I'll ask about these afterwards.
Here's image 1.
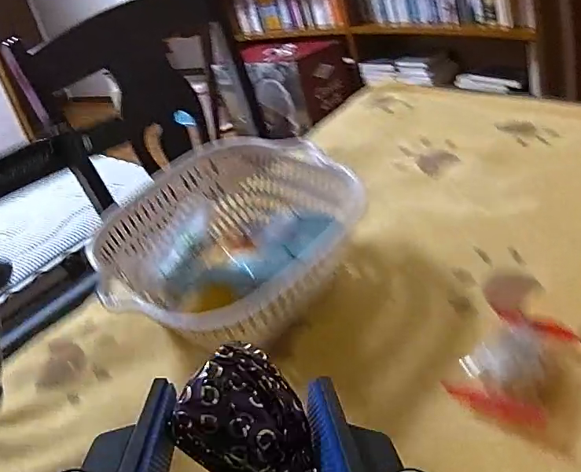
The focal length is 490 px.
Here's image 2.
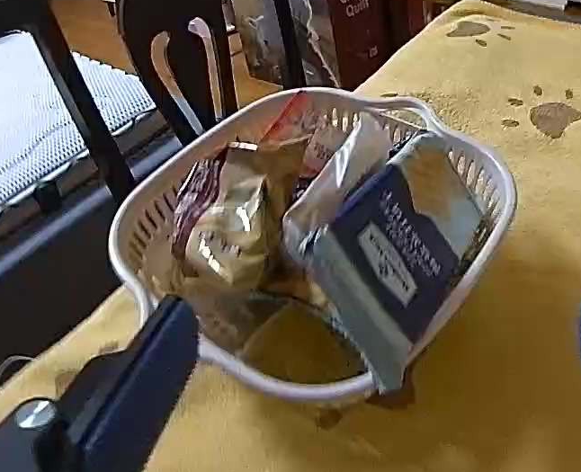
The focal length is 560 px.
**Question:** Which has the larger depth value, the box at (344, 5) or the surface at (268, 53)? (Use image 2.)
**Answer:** As for the box at (344, 5) and the surface at (268, 53), the farther away is the surface at (268, 53).

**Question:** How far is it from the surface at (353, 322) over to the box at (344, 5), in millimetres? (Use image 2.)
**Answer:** The surface at (353, 322) and the box at (344, 5) are 1759mm apart.

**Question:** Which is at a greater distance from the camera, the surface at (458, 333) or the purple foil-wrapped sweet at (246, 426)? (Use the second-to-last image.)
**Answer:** Between the surface at (458, 333) and the purple foil-wrapped sweet at (246, 426), the one lying at greater depth is the surface at (458, 333).

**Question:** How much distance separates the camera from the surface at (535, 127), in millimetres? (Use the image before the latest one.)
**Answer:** The camera sees the surface at (535, 127) at a depth of 451mm.

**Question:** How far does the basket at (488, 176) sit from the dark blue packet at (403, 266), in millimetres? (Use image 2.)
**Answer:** The real-world distance between the dark blue packet at (403, 266) and the basket at (488, 176) is approximately 87mm.

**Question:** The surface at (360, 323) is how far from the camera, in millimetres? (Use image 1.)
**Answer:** The camera depth at the surface at (360, 323) is 309mm.

